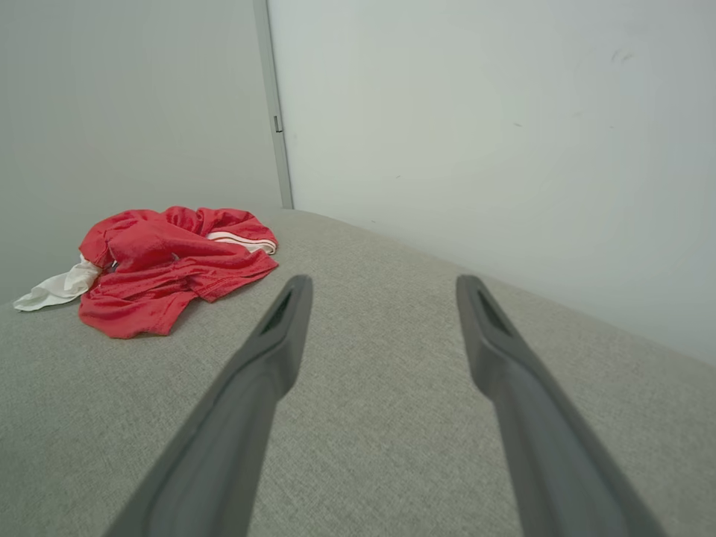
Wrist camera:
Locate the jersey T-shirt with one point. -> (157, 260)
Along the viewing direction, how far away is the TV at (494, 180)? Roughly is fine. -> not visible
